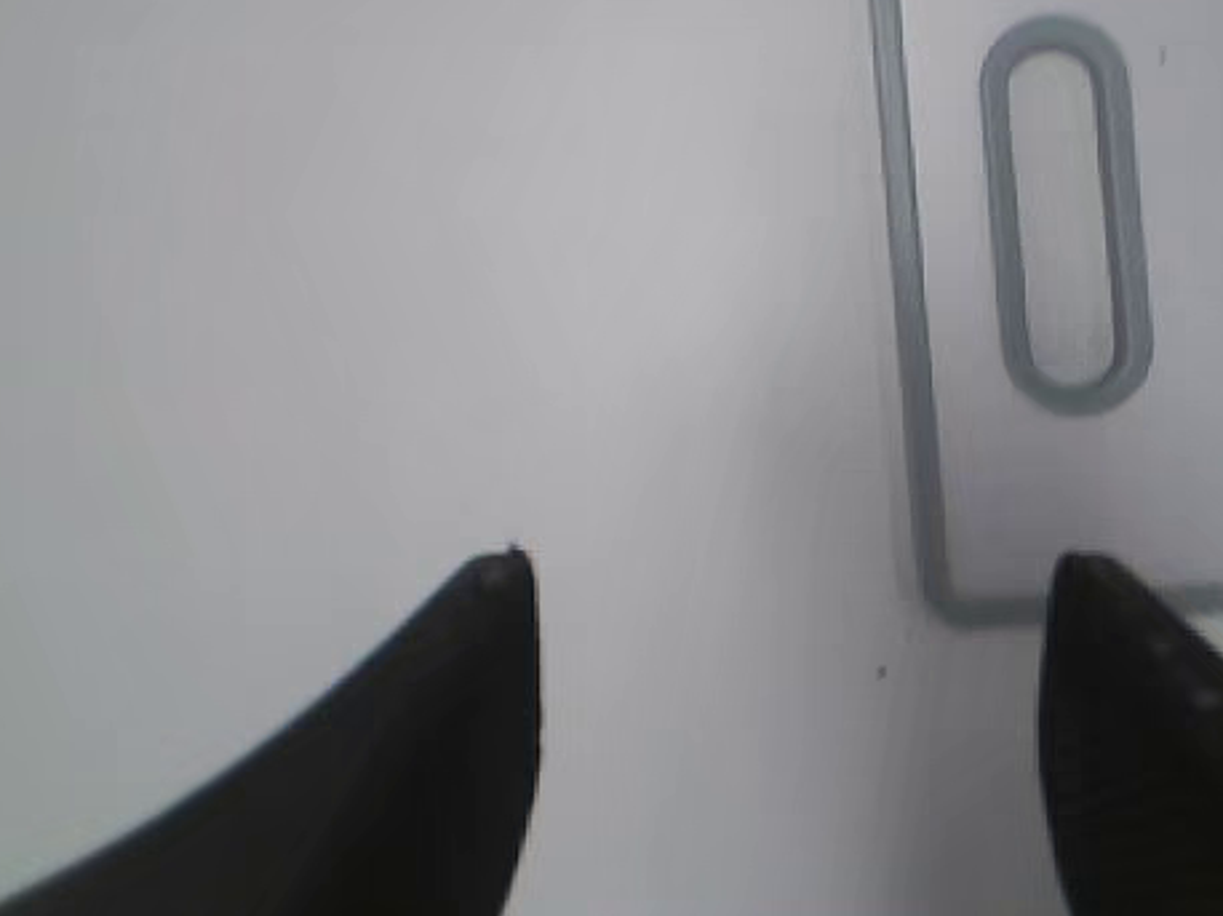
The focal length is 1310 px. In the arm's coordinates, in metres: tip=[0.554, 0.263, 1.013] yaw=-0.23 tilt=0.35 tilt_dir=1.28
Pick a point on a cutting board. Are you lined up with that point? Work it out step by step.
Cutting board: at (1170, 182)
Spot straight below the gripper: (757, 413)
Gap right in the image ≈ 0.110 m
Gap up in the image ≈ 0.064 m
Image right, in the arm's axes = (cos(yaw), sin(yaw)) = (cos(-0.23), sin(-0.23)) = (0.974, -0.228)
Image up, in the arm's axes = (-sin(yaw), cos(yaw)) = (0.228, 0.974)
Move = gap right × image right + gap up × image up = 0.110 × (0.974, -0.228) + 0.064 × (0.228, 0.974) = (0.122, 0.037) m
Goal = tip + move = (0.554, 0.263) + (0.122, 0.037) = (0.676, 0.300) m
Distance to move = √(0.122² + 0.037²) = 0.127 m
Lined up (within 0.02 m)? 0.127 ≥ 0.02, so no
